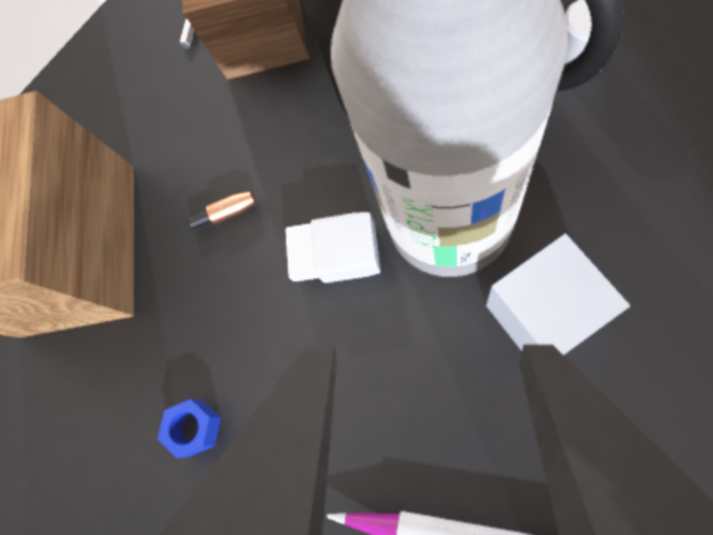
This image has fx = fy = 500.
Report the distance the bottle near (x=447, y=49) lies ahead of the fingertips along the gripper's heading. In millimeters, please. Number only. 12
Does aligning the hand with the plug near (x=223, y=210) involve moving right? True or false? False.
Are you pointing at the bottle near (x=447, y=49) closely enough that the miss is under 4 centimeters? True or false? False.
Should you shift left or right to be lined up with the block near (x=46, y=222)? left
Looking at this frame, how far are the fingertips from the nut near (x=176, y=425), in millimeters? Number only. 130
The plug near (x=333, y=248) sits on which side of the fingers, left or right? left
